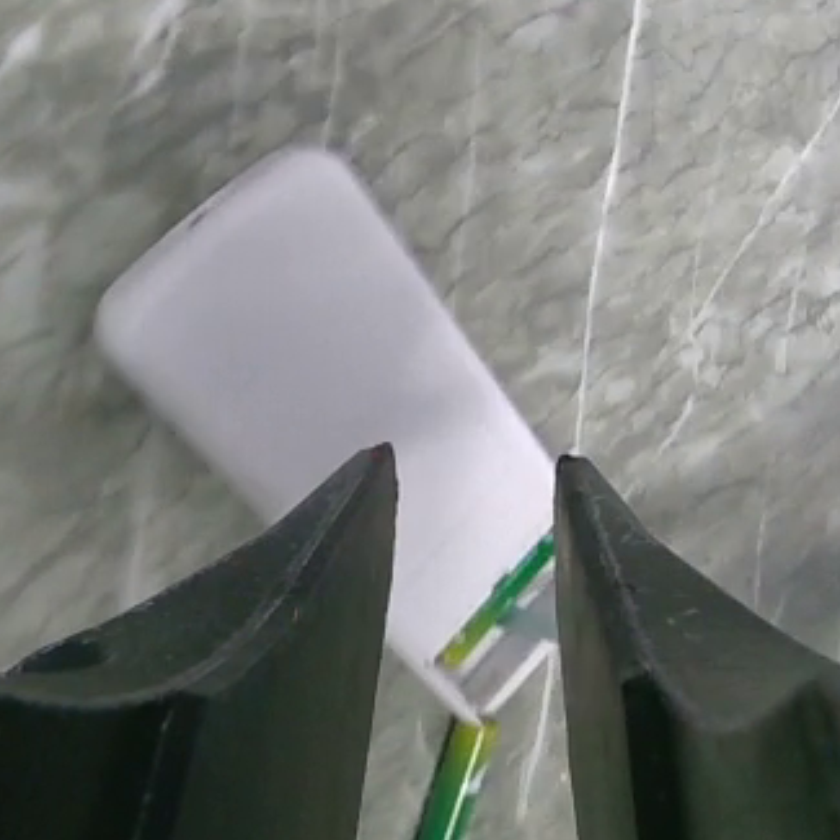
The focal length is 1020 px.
(1) Which side of the fingers is the green battery at 469,748 on, and how far over in centimeters? Answer in a sentence.
Solution: The lateral shift required before the jaws line up with the green battery at 469,748 is 0.5cm left.
(2) what is distance of the green battery at 469,748 to the camera
I need it in centimeters. Answer in a sentence.
Solution: By my estimate, the green battery at 469,748 is 24.2cm from the camera.
